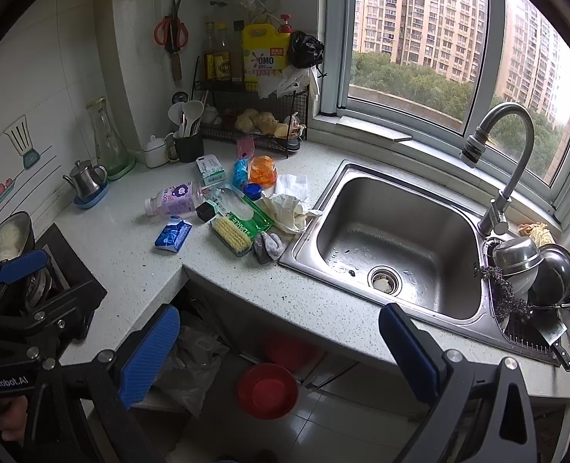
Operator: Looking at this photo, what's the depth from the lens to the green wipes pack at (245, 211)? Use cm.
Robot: ~50.4cm
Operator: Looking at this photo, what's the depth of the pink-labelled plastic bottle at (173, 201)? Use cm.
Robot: ~45.8cm
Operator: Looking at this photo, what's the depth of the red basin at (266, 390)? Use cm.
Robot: ~85.6cm
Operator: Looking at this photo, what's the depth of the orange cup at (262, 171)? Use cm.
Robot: ~52.9cm
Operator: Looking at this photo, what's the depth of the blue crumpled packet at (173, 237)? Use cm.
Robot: ~42.5cm
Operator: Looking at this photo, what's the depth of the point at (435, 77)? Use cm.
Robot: ~51.3cm
